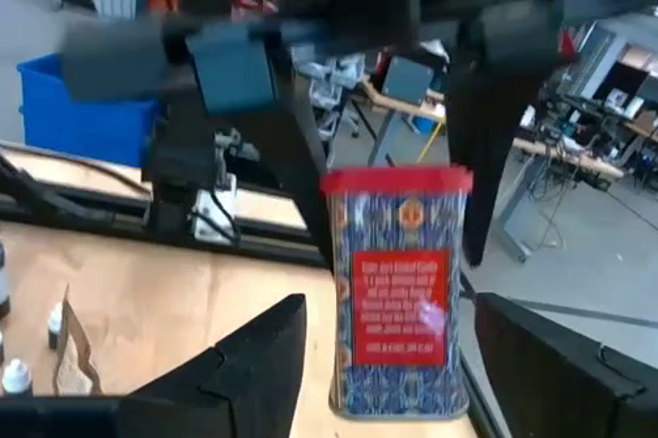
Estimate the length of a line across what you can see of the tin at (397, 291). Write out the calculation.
Physical size ≈ 7.9 cm
Edge pixels: (397, 168), (397, 419)
Size in the image = 419 - 168 = 251 px
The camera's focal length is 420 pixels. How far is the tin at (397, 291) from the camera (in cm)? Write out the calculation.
Depth = focal length × physical size / size in the image = 420 × 7.9 / 251 = 13.2 cm
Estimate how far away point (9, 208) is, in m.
0.483
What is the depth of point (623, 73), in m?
4.424
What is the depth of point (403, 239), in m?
0.125
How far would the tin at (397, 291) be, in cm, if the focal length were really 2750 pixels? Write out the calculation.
Depth = focal length × physical size / size in the image = 2750 × 7.9 / 251 = 86.6 cm
